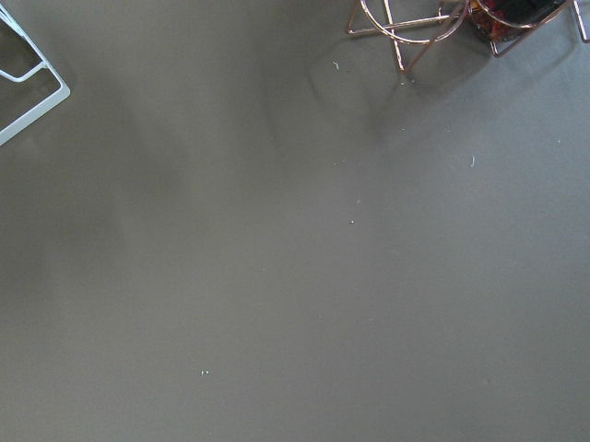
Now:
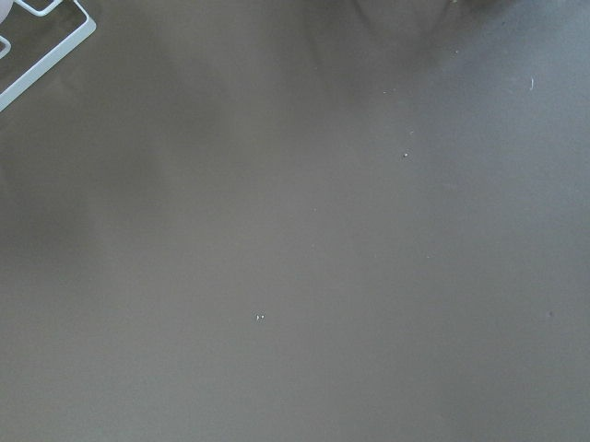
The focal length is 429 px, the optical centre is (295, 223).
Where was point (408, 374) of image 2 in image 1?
[348, 435]
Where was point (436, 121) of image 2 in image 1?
[382, 191]
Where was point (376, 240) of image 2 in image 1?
[321, 302]
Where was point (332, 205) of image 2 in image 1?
[280, 266]
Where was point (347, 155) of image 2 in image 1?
[296, 219]
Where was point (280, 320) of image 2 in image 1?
[225, 376]
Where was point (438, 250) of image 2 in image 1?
[380, 313]
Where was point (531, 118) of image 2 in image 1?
[472, 192]
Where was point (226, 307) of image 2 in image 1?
[172, 360]
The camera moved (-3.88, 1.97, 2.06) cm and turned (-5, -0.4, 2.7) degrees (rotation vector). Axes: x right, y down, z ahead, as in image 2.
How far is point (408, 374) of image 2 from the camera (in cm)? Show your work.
In image 1: (348, 435)
Lens distortion: small
Corrected for the turn = (348, 435) rotated by (5, 0.4, -2.7) degrees = (358, 388)
Parallax in x = 358 - 408 = -50 px
Pixels from centre = 358 - 295 = 63 px
Depth = (focal length · move right - pixels from centre · move ahead) / parallax = (429 · (-3.88) - 63 · 2.06) / (-50) = (-1664.52 - 129.78) / (-50) = -1794.3 / (-50) = 35.9 cm
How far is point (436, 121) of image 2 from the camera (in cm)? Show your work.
In image 1: (382, 191)
Lens distortion: small
Corrected for the turn = (382, 191) rotated by (5, 0.4, -2.7) degrees = (384, 149)
Parallax in x = 384 - 436 = -52 px
Pixels from centre = 384 - 295 = 89 px
Depth = (focal length · move right - pixels from centre · move ahead) / parallax = (429 · (-3.88) - 89 · 2.06) / (-52) = (-1664.52 - 183.34) / (-52) = -1847.86 / (-52) = 35.5 cm
